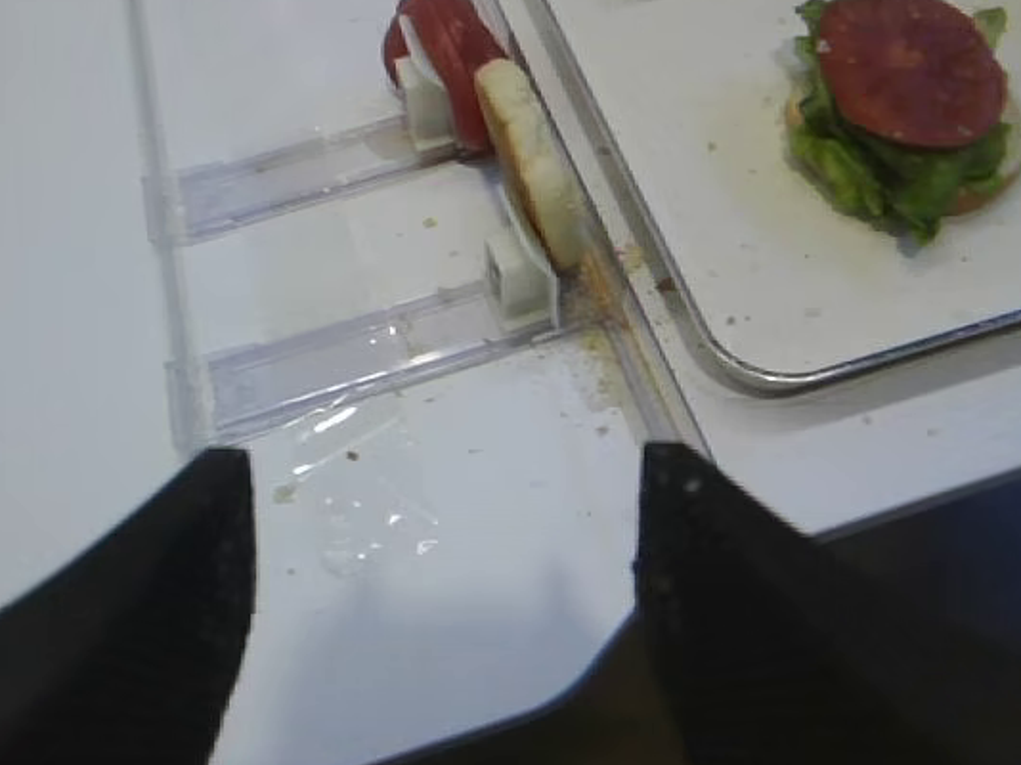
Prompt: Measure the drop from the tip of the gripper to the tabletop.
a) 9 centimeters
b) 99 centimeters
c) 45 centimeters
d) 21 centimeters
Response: d

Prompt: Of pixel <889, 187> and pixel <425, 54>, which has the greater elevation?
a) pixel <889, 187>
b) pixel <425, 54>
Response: b

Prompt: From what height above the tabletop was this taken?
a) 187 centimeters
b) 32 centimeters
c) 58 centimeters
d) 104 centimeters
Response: b

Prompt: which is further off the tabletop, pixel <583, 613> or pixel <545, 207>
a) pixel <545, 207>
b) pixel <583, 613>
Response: a

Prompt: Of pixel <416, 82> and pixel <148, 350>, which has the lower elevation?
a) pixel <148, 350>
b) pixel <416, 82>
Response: a

